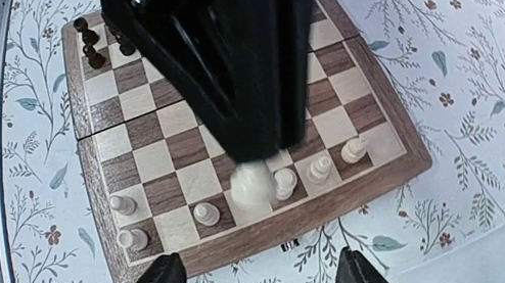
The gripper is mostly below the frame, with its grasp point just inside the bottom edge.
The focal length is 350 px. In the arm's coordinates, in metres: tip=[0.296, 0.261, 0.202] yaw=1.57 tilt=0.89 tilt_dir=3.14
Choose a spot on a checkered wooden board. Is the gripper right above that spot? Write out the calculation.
Checkered wooden board: pixel (153, 154)
Spot straight below the gripper: (259, 256)
Gap right in the image ≈ -0.086 m
Gap up in the image ≈ 0.083 m
Image right, in the arm's axes = (cos(yaw), sin(yaw)) = (cos(1.57), sin(1.57)) = (0.001, 1.000)
Image up, in the arm's axes = (-sin(yaw), cos(yaw)) = (-1.000, 0.001)
Move = gap right × image right + gap up × image up = -0.086 × (0.001, 1.000) + 0.083 × (-1.000, 0.001) = (-0.083, -0.086) m
New position = tip + move = (0.296, 0.261) + (-0.083, -0.086) = (0.213, 0.175) m
Length of the move = √((-0.083)² + (-0.086)²) = 0.120 m
Lined up (within 0.02 m)? 0.120 ≥ 0.02, so no
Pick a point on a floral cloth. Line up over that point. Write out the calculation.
Floral cloth: pixel (478, 74)
Spot straight below the gripper: (259, 256)
Gap right in the image ≈ 0.254 m
Gap up in the image ≈ 0.166 m
Image right, in the arm's axes = (cos(yaw), sin(yaw)) = (cos(1.57), sin(1.57)) = (0.001, 1.000)
Image up, in the arm's axes = (-sin(yaw), cos(yaw)) = (-1.000, 0.001)
Move = gap right × image right + gap up × image up = 0.254 × (0.001, 1.000) + 0.166 × (-1.000, 0.001) = (-0.166, 0.254) m
New position = tip + move = (0.296, 0.261) + (-0.166, 0.254) = (0.130, 0.515) m
Length of the move = √((-0.166)² + 0.254²) = 0.303 m
Lined up to begin with (within 0.02 m)? 0.303 ≥ 0.02, so no
